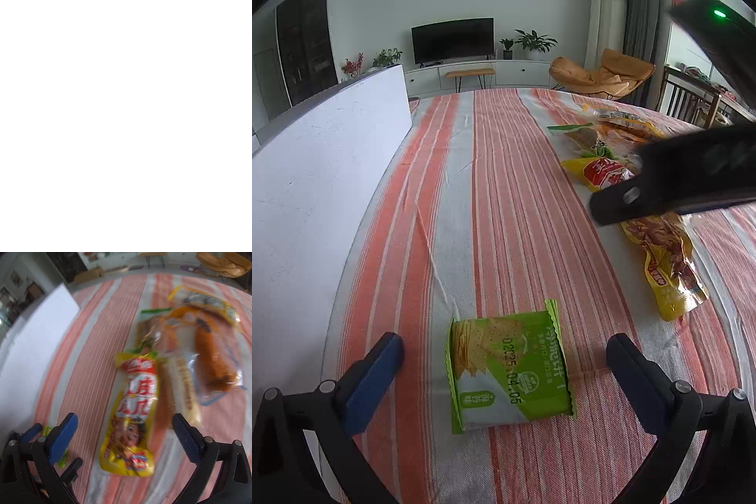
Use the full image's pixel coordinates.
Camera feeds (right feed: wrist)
How much distance separates the camera from the spot at pixel (x=545, y=347)? [cm] Tell me briefly.
=> It's about 9.3 centimetres away.
What distance is the spot at pixel (x=592, y=402) from the camera at? [cm] Tell me briefly.
=> That's 8.8 centimetres.
The green cracker packet at pixel (x=506, y=368) — depth? [cm] Tell me briefly.
=> About 8.8 centimetres.
How far into the scene is the spot at pixel (x=651, y=117), counting from the camera? [cm] Tell me briefly.
=> Close to 38.2 centimetres.
Let me check the distance from the green cracker packet at pixel (x=506, y=368) to the spot at pixel (x=651, y=117). [cm] Tell me briefly.
=> Close to 54.8 centimetres.
